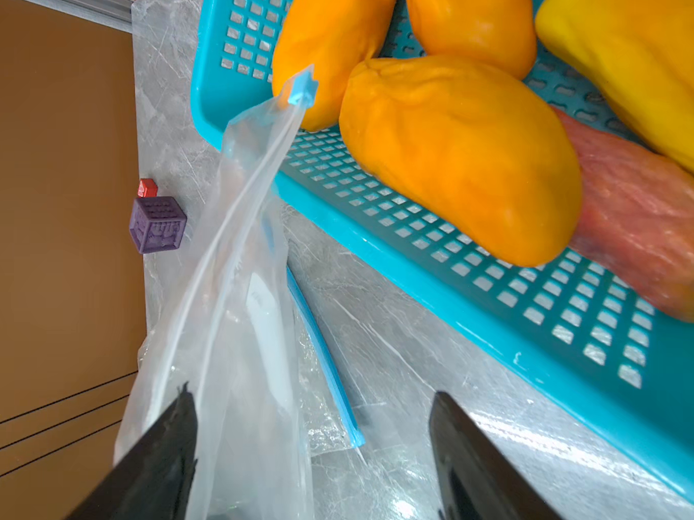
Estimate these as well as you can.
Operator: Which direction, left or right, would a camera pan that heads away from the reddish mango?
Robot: Left
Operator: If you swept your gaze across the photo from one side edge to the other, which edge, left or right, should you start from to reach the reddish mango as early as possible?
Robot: Right
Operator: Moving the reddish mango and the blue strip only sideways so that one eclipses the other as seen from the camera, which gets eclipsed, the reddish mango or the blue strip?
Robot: The blue strip
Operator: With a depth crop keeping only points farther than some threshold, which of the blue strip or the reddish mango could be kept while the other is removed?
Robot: The blue strip
